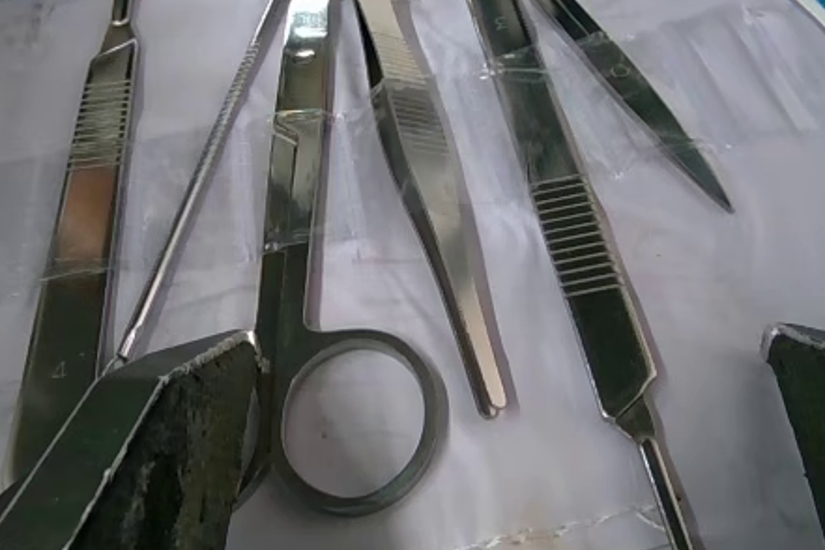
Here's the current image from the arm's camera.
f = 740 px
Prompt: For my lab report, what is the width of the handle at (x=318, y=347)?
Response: 1 inch

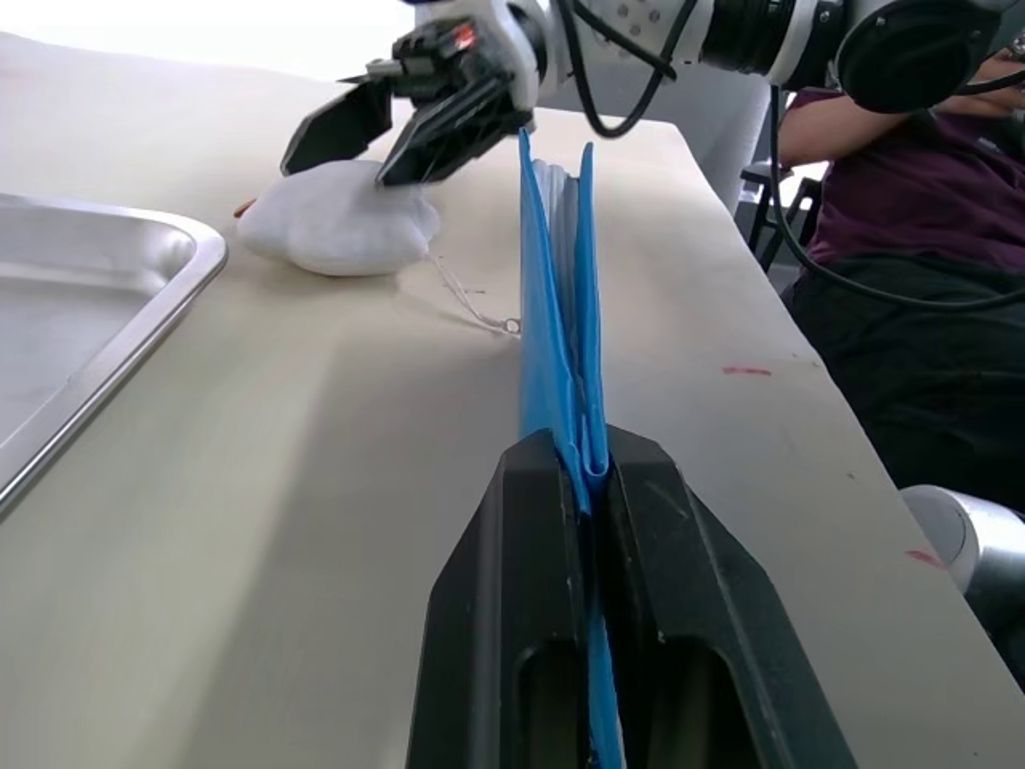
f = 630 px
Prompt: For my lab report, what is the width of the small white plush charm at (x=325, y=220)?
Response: 2 inches

